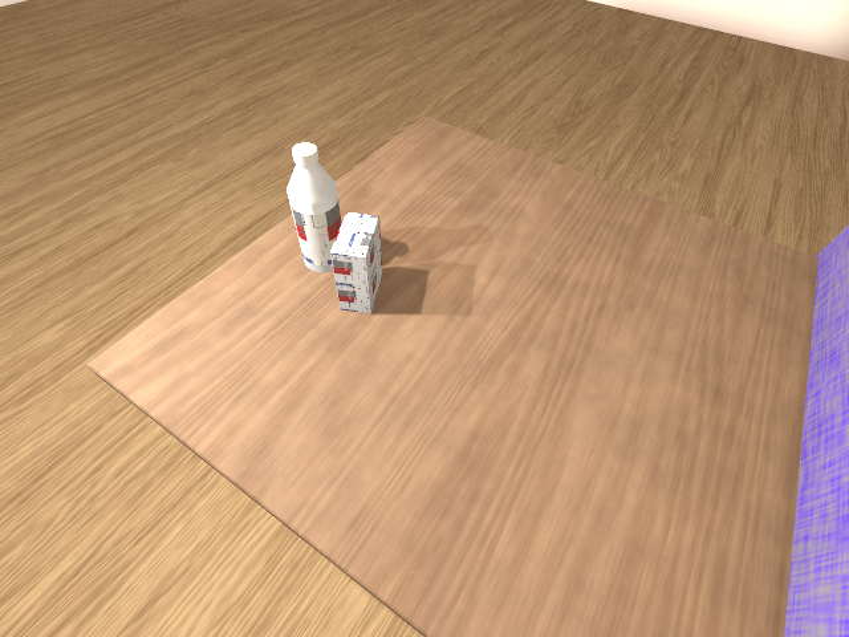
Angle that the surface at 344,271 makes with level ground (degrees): 90
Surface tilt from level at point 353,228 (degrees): 0
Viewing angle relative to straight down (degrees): 38
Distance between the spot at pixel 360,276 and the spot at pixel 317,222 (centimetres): 9.9
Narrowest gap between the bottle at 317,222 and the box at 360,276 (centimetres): 2.1
